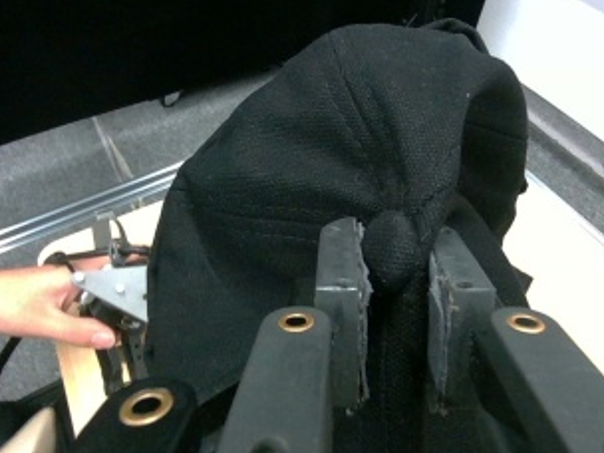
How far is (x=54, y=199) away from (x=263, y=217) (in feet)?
4.787

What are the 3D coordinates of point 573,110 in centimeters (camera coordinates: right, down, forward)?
(96.1, -41.3, 143.2)

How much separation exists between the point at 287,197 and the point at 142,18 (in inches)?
53.14

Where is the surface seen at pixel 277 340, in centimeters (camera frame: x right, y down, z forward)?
(-0.4, 1.8, 6.9)

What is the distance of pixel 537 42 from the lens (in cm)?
145.0

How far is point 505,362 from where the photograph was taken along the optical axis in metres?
0.061

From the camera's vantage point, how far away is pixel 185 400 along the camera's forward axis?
2.43 inches

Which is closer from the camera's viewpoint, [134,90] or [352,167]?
[352,167]

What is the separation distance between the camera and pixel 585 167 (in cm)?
140.7

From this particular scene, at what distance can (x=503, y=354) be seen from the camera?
63 millimetres

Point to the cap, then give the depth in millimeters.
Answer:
(344, 146), 112 millimeters

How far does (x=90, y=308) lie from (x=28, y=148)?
1.407 metres

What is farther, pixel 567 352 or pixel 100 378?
pixel 100 378

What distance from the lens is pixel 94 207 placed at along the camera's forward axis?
1.367 metres

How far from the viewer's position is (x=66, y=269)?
1.292 ft

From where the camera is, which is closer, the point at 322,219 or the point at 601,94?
the point at 322,219

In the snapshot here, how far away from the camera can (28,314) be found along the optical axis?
37.3 centimetres

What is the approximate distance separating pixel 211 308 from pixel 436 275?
9.2 centimetres
